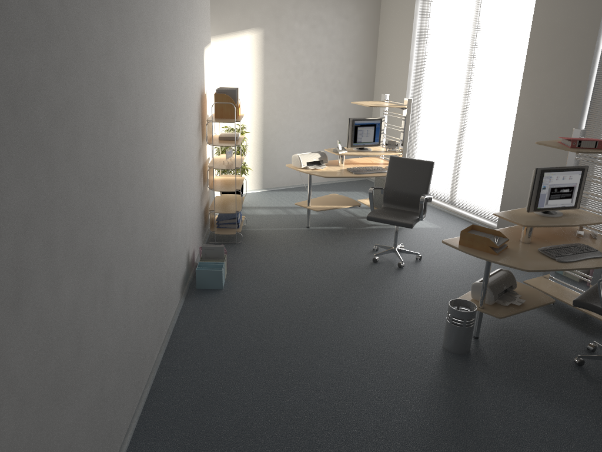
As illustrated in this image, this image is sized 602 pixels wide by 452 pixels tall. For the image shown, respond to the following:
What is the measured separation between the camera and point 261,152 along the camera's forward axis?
778cm

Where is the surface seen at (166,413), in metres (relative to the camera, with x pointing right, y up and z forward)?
(-0.84, -1.17, 3.26)

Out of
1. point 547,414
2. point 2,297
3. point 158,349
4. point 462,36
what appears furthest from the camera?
point 462,36

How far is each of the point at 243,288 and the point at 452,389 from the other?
2.13 m

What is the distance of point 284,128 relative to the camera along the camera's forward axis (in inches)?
308

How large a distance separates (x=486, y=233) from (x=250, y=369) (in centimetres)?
214

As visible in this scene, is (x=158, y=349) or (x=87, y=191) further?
(x=158, y=349)

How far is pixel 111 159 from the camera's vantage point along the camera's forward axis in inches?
106

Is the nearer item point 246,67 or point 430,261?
point 430,261

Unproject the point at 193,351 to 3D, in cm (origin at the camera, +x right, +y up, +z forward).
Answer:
(-81, -94, 390)

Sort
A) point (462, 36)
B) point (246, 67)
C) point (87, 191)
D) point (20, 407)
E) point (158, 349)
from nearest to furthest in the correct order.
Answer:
point (20, 407) < point (87, 191) < point (158, 349) < point (462, 36) < point (246, 67)

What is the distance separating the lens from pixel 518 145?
6109 mm

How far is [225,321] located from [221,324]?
0.18ft

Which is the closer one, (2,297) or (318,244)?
(2,297)

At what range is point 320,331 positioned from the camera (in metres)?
4.22

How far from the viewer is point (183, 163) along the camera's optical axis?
4.59m

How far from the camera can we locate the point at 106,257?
2640mm

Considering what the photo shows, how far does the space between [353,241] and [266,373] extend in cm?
274

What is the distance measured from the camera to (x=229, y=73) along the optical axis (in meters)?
7.16

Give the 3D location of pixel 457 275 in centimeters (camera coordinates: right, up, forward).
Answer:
(160, -50, 534)

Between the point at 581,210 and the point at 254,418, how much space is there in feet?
10.9

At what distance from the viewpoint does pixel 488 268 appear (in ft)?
13.1

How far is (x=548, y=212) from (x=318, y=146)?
434cm
